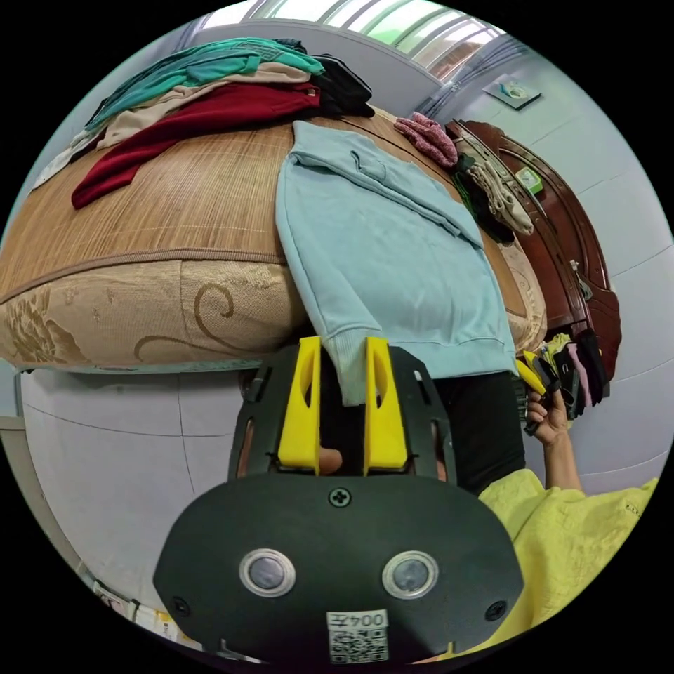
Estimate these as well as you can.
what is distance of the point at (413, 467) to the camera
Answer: 5.9 cm, roughly.
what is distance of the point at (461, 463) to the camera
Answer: 26.7 cm, roughly.
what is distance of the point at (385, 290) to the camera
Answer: 28.5 cm, roughly.
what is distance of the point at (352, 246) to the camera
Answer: 27.8 cm, roughly.
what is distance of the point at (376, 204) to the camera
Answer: 34.5 cm, roughly.
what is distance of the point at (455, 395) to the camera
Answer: 35.7 cm, roughly.
